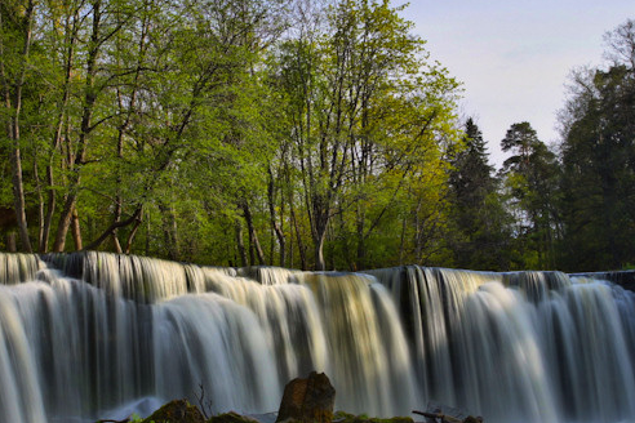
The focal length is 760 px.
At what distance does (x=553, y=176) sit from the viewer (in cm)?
5546

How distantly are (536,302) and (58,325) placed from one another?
620 inches

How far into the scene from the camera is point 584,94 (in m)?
51.5

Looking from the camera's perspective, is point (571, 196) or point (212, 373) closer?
point (212, 373)

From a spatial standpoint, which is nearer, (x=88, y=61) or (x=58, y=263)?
(x=58, y=263)

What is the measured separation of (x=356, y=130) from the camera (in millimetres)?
33618

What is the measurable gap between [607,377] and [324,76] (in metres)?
16.8

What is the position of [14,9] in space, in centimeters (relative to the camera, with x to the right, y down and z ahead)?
(-886, -591, 2134)

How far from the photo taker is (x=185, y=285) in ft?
62.0

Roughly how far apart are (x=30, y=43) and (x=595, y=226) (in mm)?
37375

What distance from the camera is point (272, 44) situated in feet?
102

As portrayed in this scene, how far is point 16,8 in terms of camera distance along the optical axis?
21265mm

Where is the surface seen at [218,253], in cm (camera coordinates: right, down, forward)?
(-539, 226, 4078)

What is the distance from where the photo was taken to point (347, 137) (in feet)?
109

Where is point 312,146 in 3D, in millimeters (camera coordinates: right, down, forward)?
(-226, -2847, 32822)

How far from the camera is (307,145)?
32.7 meters

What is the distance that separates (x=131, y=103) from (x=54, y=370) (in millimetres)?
9343

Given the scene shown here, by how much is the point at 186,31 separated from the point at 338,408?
37.9 feet

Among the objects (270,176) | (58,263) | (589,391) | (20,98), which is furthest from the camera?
(270,176)

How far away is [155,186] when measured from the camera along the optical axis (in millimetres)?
20510

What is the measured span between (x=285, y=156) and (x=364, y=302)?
1210cm

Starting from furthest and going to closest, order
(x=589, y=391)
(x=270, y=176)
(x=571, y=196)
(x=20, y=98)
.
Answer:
(x=571, y=196), (x=270, y=176), (x=589, y=391), (x=20, y=98)

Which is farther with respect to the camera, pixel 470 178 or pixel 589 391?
pixel 470 178
